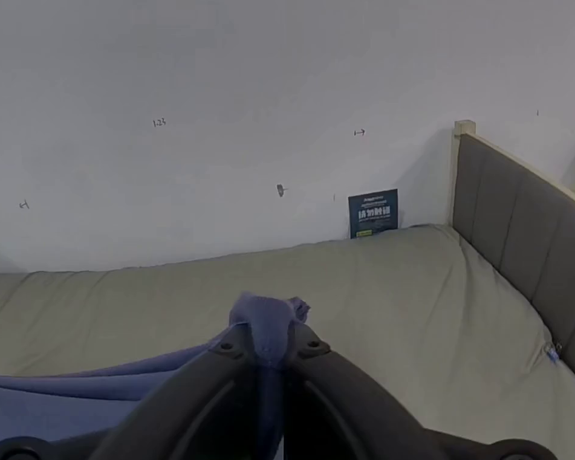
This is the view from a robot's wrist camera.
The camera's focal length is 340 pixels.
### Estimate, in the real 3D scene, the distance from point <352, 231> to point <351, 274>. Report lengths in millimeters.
about 267 mm

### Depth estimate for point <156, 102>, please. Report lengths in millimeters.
about 935 mm

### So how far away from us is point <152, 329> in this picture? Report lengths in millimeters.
about 853 mm

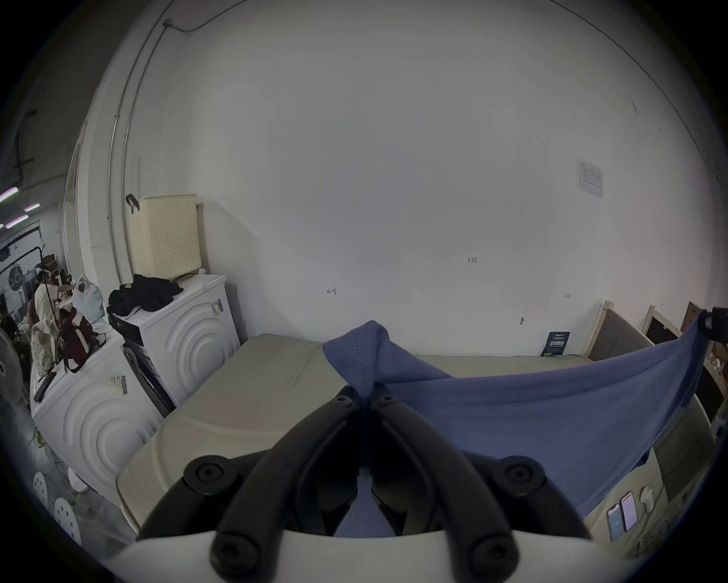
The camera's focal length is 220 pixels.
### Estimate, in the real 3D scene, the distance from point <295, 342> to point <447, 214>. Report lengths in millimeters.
about 957 mm

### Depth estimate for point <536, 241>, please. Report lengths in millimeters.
about 766 mm

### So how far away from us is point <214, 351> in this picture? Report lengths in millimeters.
about 938 mm

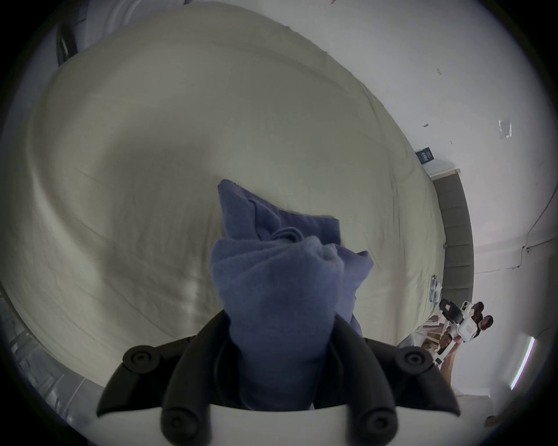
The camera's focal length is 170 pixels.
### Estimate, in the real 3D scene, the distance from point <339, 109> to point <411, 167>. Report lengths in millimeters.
about 562 mm

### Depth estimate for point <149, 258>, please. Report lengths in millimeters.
about 107 mm

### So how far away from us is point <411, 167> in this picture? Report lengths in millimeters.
about 579 mm

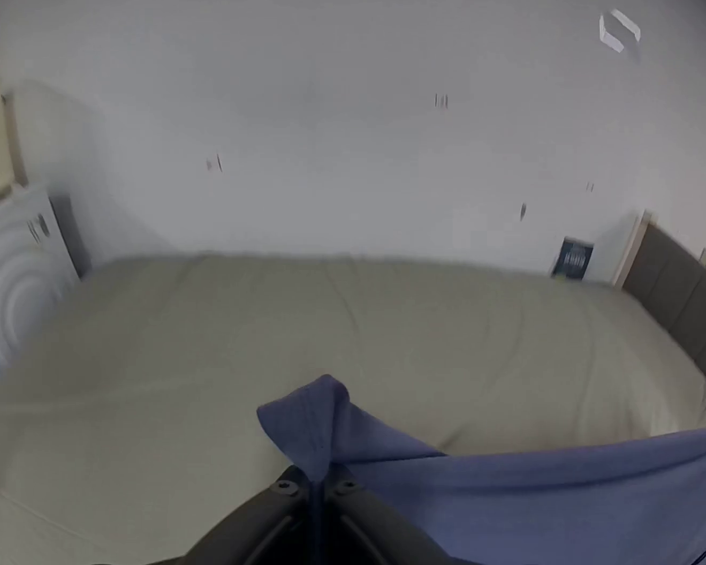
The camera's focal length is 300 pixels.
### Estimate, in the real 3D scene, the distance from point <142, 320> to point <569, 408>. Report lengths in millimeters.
about 1048 mm

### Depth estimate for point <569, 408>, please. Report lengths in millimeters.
about 517 mm

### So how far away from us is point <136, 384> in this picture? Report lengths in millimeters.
about 479 mm

